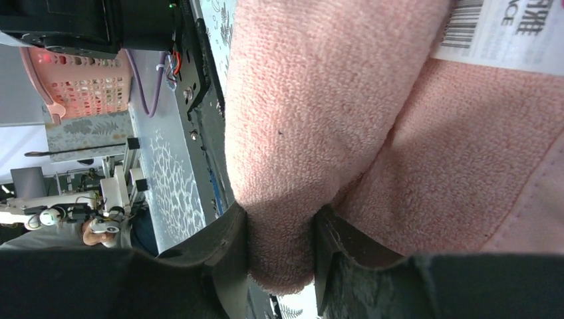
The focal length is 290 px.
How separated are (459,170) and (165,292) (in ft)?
0.351

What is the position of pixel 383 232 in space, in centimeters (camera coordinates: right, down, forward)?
(4.5, 3.1, 13.0)

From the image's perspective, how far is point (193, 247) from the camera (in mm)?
77

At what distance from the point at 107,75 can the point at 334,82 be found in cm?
66.5

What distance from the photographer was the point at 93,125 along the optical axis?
191.7cm

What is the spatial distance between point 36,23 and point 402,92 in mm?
292

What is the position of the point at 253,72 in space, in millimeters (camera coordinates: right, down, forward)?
(-11, -32, 102)

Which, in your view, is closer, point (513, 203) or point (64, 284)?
point (64, 284)

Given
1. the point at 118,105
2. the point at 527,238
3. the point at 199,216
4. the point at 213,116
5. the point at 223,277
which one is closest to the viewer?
the point at 223,277

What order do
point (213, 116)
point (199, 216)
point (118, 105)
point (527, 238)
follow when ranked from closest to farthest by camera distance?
point (527, 238) < point (213, 116) < point (199, 216) < point (118, 105)

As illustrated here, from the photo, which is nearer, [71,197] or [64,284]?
[64,284]

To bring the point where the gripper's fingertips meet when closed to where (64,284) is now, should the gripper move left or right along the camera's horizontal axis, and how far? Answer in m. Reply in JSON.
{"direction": "left", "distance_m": 0.023}

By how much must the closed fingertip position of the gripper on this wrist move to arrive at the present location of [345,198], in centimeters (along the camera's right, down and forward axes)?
(2.9, -0.1, -1.4)

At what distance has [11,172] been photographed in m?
2.193

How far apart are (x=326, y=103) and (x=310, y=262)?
0.067 m

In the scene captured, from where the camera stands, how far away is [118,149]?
6.363ft

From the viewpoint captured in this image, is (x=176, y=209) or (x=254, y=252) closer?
(x=254, y=252)

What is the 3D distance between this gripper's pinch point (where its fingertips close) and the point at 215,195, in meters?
0.184

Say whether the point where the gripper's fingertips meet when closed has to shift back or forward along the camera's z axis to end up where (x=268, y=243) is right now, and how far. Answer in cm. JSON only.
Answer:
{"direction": "back", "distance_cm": 3.5}

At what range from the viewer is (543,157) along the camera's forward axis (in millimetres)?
89

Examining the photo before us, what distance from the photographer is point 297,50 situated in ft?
0.311

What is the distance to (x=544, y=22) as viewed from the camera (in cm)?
8.4

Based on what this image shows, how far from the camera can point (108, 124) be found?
6.392 feet

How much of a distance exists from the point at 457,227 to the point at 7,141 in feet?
8.958

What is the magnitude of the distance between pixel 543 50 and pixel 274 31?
0.269 feet

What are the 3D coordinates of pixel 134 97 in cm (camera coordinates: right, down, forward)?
(-34.7, -15.3, 66.4)

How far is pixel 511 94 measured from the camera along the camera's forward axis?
0.303 feet
